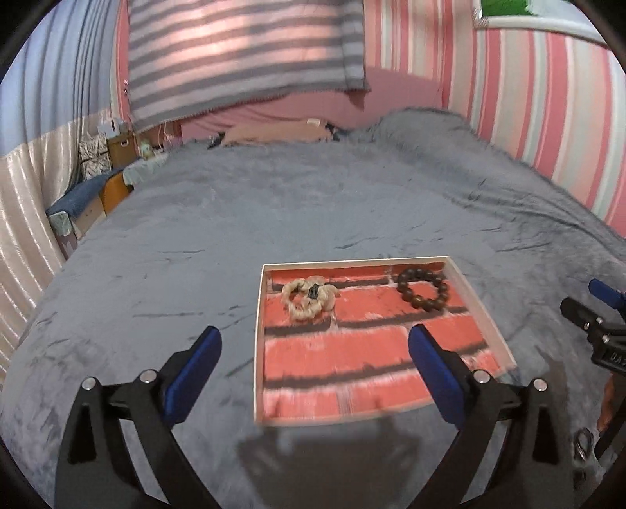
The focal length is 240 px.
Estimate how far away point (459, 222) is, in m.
0.570
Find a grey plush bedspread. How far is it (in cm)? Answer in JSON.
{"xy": [175, 262], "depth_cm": 42.2}
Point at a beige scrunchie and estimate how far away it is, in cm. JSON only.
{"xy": [309, 308], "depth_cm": 32.2}
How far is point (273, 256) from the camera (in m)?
0.445
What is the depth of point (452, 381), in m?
0.066
